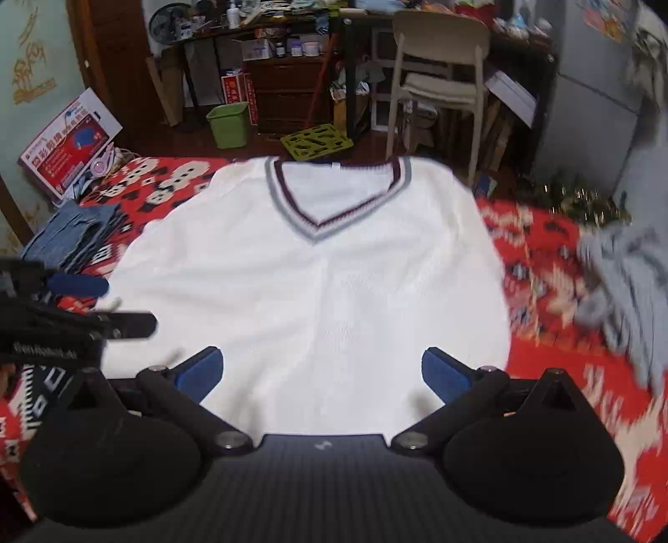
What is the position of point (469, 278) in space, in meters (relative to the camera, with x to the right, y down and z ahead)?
(0.133, 0.003, 0.259)

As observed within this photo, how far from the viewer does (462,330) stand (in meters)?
0.229

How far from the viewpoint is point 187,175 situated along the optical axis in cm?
44.9

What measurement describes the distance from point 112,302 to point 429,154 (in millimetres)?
1542

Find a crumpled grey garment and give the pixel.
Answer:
[626, 284]

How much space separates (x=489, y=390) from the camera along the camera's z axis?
7.3cm

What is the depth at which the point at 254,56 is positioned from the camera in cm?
142.4

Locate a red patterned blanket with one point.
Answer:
(555,267)

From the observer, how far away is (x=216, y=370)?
0.120 metres

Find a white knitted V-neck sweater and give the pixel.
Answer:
[317, 293]

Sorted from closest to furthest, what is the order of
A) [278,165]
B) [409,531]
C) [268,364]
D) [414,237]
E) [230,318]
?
1. [409,531]
2. [268,364]
3. [230,318]
4. [414,237]
5. [278,165]

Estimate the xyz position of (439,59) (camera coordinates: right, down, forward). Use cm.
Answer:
(39.6, -72.9, 81.3)

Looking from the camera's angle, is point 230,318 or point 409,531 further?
point 230,318

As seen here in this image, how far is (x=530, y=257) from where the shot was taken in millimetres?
293

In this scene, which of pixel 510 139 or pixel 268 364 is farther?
pixel 510 139

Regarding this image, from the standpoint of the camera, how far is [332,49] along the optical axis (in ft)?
4.139

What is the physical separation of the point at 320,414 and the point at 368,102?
175.5 centimetres

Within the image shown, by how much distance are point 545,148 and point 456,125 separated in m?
0.455

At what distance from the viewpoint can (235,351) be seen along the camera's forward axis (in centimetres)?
23.0

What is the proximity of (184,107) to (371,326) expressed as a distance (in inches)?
107.66
